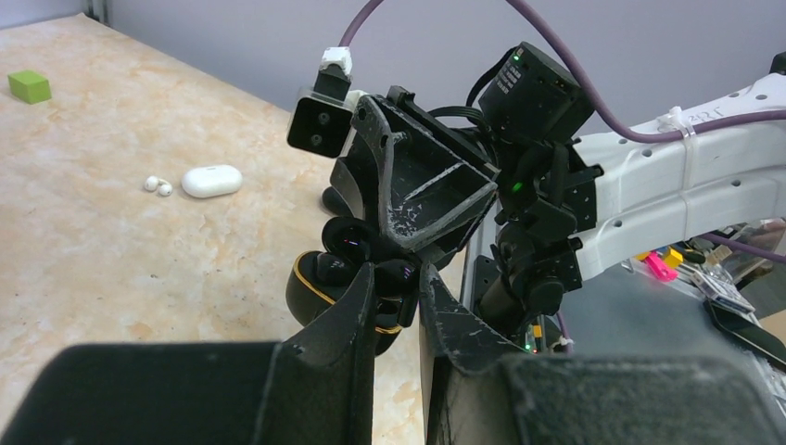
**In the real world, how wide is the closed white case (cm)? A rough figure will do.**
Around 4 centimeters

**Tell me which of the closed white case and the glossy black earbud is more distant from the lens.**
The closed white case

